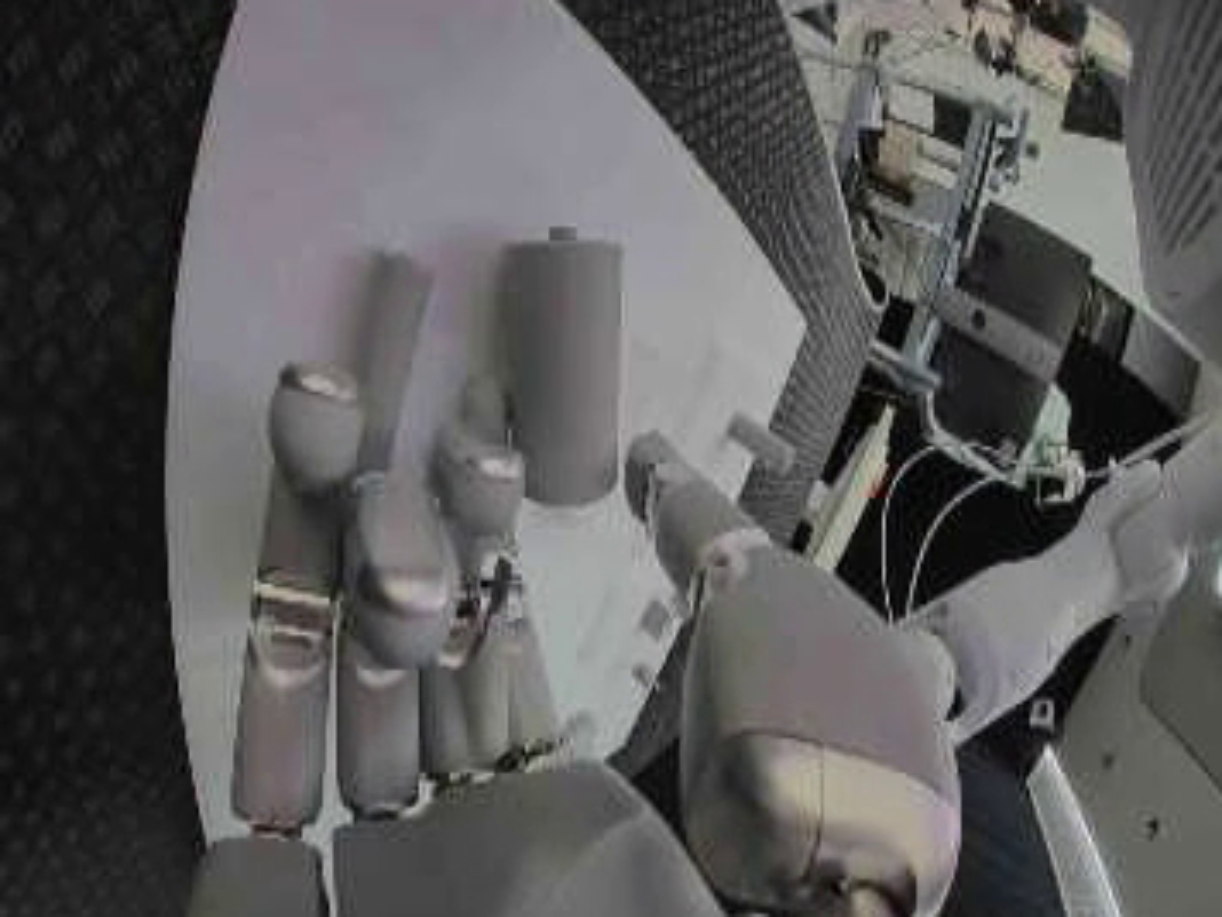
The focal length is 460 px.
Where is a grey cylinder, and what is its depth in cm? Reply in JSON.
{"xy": [561, 293], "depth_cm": 11.9}
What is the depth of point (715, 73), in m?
0.155
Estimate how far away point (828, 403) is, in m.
0.515
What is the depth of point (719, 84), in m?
0.159
